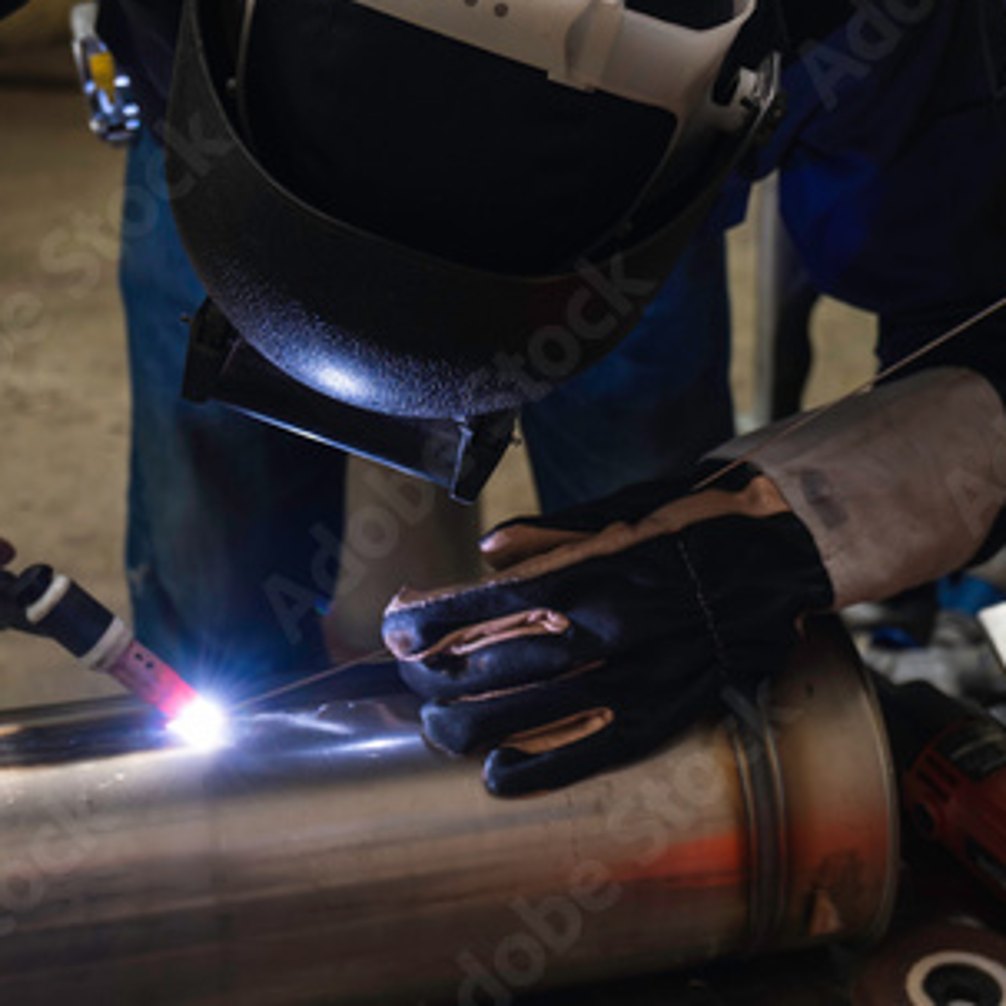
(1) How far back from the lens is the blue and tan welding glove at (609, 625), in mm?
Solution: 1056 millimetres or so.
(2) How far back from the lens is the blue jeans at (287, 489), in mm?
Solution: 1457 millimetres or so.
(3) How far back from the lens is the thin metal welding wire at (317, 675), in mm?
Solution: 1134 millimetres or so.
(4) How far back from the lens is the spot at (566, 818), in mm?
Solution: 1039 millimetres or so.
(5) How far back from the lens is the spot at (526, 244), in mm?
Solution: 977 millimetres or so.
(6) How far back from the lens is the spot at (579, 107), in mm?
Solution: 942 millimetres or so.
